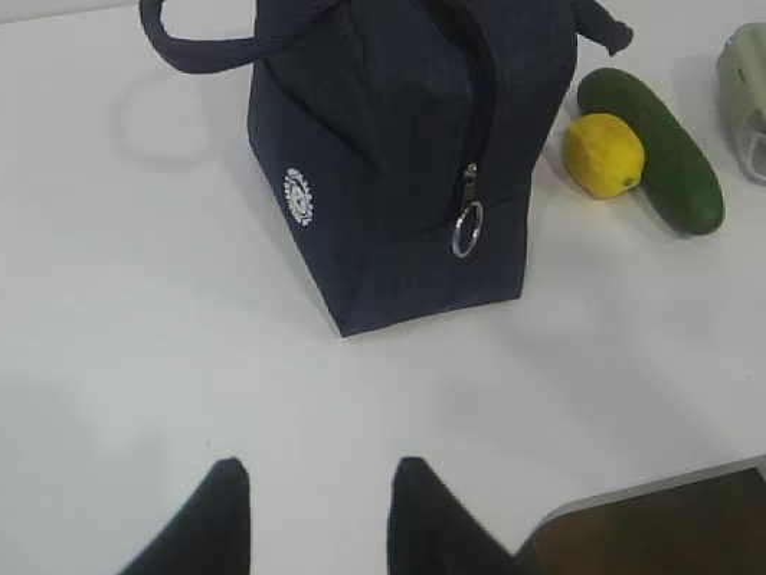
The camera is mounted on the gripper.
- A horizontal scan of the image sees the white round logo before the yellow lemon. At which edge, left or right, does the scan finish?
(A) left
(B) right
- B
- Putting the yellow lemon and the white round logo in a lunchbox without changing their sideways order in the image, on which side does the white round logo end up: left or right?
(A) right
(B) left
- B
